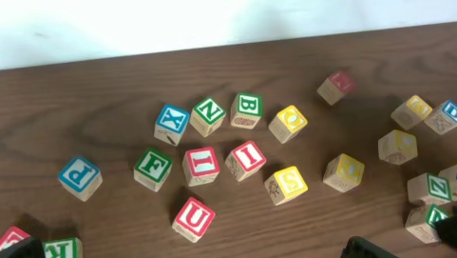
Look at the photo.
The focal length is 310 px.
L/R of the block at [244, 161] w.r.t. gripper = right
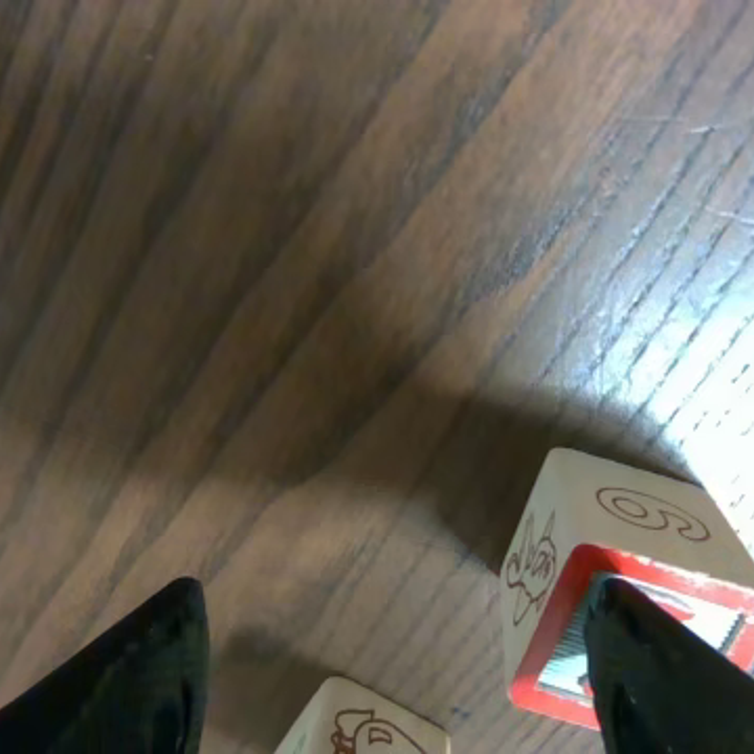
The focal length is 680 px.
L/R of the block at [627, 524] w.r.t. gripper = right
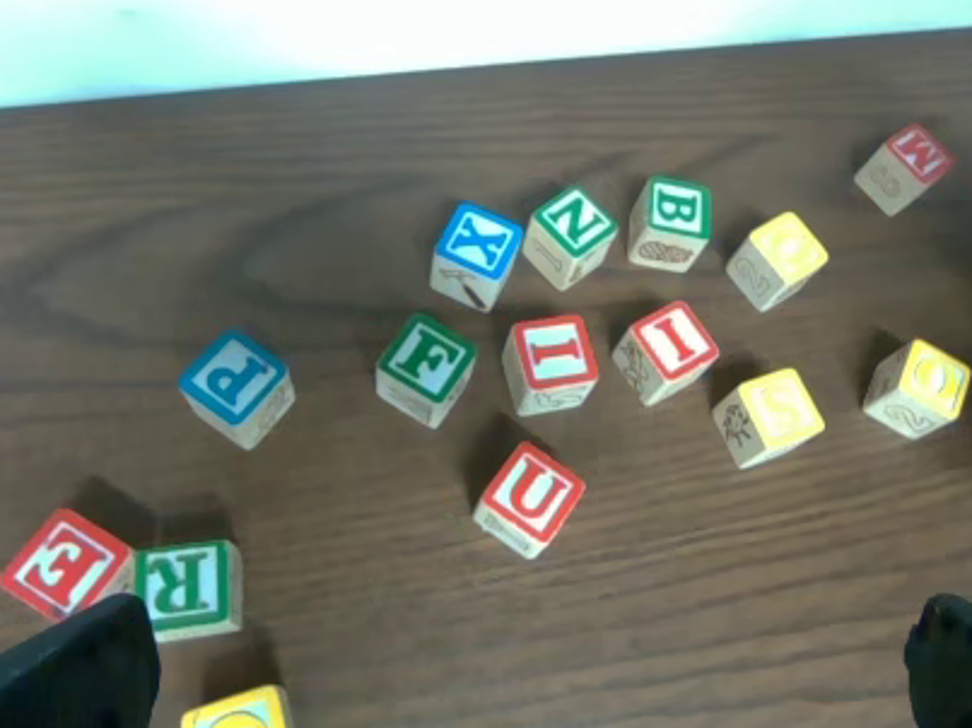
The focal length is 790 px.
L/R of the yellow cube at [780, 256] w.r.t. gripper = right
